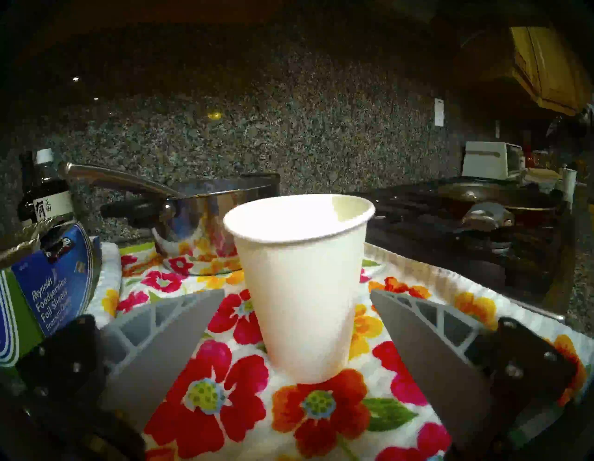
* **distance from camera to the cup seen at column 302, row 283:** 4.0 in
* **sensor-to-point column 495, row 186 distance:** 15.8 in
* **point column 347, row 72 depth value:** 23.6 in
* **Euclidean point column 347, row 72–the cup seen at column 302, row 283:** 27.8 in
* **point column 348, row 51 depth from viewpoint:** 23.0 in
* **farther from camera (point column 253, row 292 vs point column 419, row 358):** point column 253, row 292
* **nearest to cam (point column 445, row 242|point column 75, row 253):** point column 75, row 253
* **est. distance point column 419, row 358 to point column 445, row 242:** 10.4 in
